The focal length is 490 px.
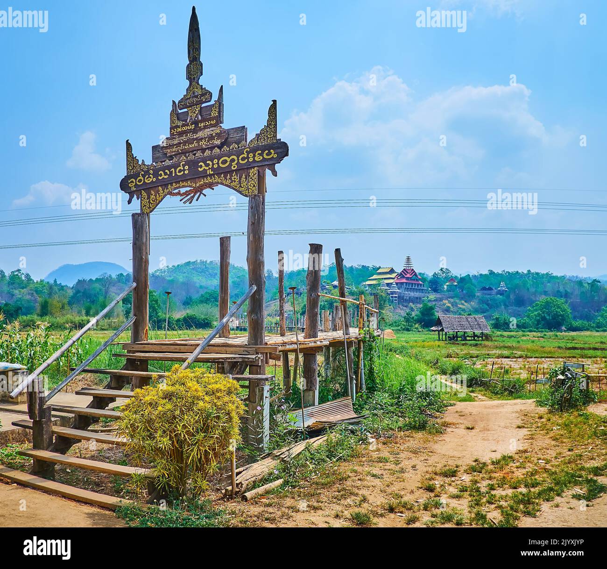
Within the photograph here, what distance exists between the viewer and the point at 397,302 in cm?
7225

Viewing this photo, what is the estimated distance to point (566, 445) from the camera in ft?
25.8

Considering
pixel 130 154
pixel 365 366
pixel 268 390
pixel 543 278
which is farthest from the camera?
pixel 543 278

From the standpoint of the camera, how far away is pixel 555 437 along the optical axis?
27.9 feet

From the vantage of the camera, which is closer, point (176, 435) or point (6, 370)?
point (176, 435)

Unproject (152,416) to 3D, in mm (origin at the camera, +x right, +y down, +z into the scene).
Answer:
(-1351, 1179, 4363)

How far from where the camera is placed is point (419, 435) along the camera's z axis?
9.01 m

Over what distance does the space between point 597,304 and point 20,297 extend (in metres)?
69.0

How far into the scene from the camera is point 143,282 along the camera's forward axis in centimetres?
797

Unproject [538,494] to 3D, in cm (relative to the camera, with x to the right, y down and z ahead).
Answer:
(264, 236, 546)

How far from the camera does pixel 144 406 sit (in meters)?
4.46

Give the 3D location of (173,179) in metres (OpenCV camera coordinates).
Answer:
(-2.08, -1.68, 7.81)

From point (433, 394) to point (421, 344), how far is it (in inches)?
955

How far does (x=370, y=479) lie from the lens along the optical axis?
241 inches

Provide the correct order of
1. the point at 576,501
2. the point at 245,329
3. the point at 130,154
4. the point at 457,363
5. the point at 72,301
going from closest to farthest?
the point at 576,501 < the point at 130,154 < the point at 457,363 < the point at 245,329 < the point at 72,301

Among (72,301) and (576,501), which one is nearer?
(576,501)

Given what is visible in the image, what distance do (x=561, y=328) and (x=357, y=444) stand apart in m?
53.9

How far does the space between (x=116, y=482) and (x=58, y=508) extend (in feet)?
4.06

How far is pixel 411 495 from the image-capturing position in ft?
18.4

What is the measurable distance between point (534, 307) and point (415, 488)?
5802 centimetres

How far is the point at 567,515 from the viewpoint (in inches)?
191

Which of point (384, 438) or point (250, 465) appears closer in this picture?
point (250, 465)
